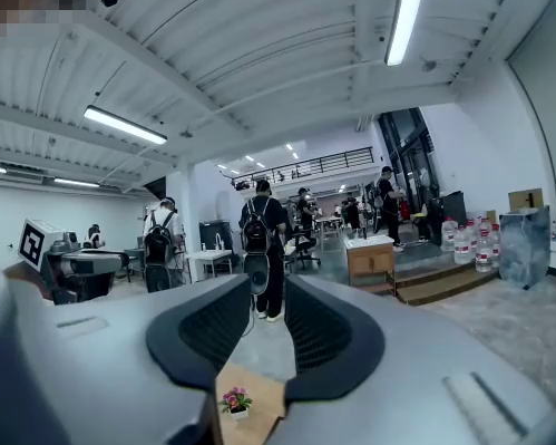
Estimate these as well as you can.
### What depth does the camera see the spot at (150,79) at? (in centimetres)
115.2

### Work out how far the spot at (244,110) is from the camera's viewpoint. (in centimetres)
218.3

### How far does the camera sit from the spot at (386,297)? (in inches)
79.9

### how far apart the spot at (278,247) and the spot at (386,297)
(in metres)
1.638

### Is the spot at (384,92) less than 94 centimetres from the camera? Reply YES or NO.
NO

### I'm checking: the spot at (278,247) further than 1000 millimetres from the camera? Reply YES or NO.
YES

